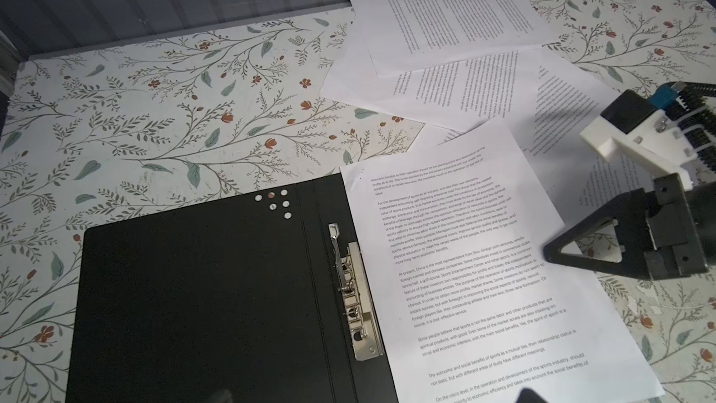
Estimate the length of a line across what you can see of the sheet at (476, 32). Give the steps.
Actual span ≈ 30.7 cm
Endpoints: (364, 32), (553, 32)
Span in the image = 553 − 364 = 189 px
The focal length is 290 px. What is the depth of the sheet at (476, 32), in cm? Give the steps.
Distance from the camera = focal length × actual span / span in the image = 290 × 30.7 / 189 = 47.1 cm
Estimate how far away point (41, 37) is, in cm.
43.5
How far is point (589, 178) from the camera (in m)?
0.357
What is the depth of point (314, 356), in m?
0.273
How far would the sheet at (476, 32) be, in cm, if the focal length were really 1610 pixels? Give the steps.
Distance from the camera = focal length × actual span / span in the image = 1610 × 30.7 / 189 = 261.5 cm
